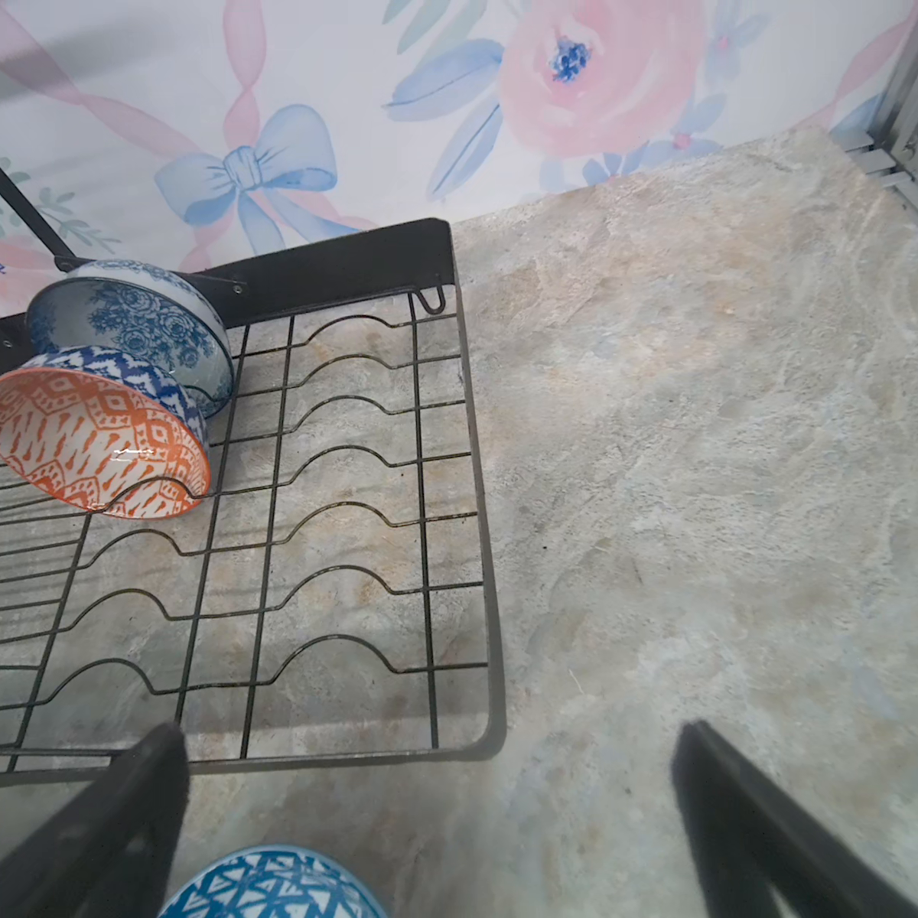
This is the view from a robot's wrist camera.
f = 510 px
Is the blue-and-white bowl at (135, 318) lost if only the left half of the frame is kept?
A) no
B) yes
A
Would turning the camera to the right make the red-orange bowl at (94, 433) drift toward the edge of the frame?
A) yes
B) no
A
